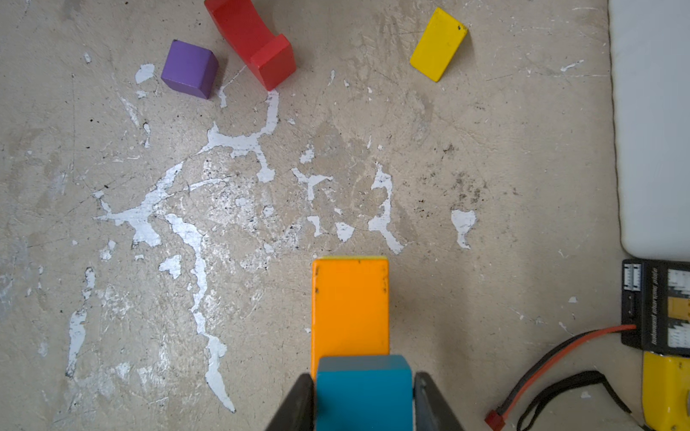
farther from viewpoint the orange block @ (350,305) vs the point at (552,88): The point at (552,88).
range the purple cube @ (188,68) to the yellow tape measure @ (682,398): 0.439 metres.
the purple cube @ (188,68) depth estimate: 0.223 metres.
the yellow tape measure @ (682,398) distance from lens: 0.198 metres.
